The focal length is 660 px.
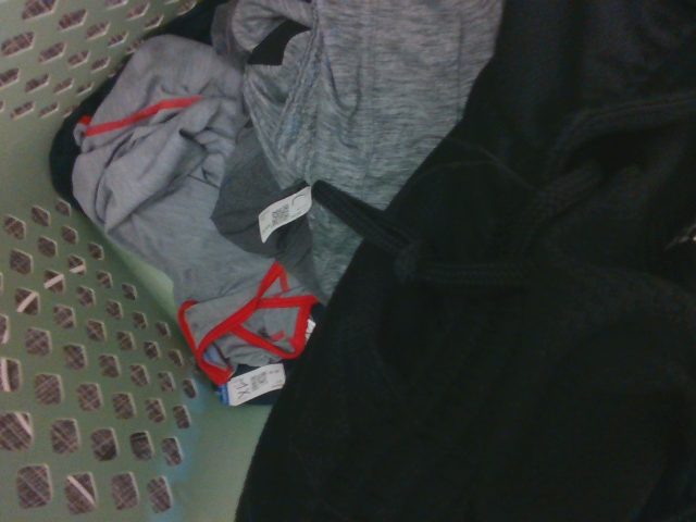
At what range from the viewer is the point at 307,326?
0.621m

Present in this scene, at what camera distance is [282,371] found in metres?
0.644

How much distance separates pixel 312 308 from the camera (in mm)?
629

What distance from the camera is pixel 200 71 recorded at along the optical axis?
1.834 feet

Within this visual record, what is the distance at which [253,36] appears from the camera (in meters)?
0.509
